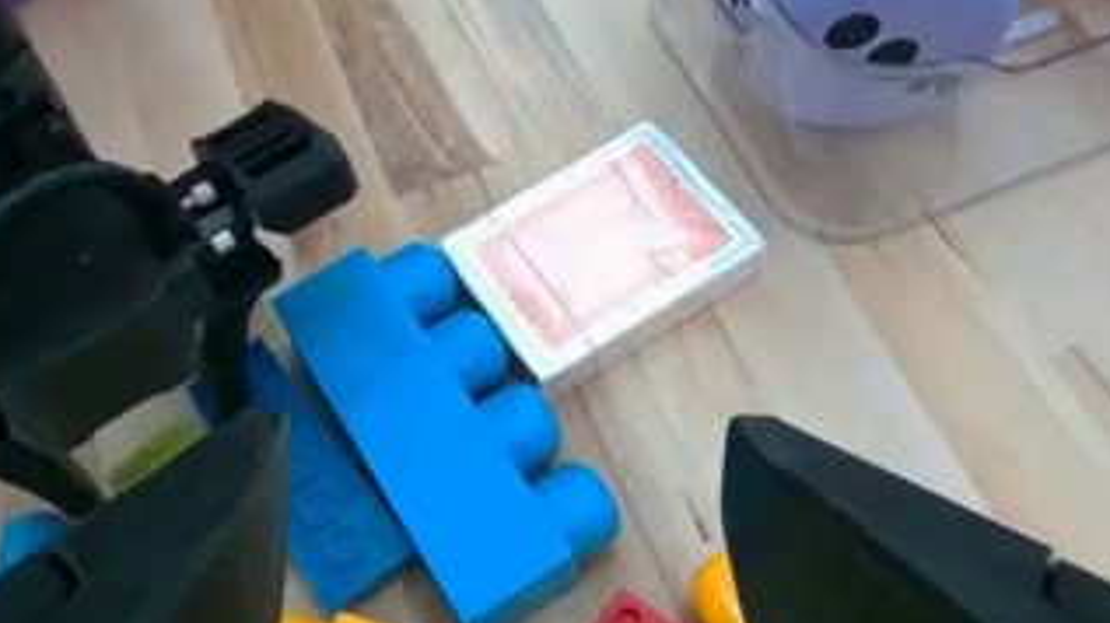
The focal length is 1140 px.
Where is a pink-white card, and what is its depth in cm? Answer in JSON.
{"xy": [618, 246], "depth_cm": 38.7}
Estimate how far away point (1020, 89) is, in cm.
41.0
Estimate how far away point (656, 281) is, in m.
0.378
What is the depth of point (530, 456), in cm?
35.3
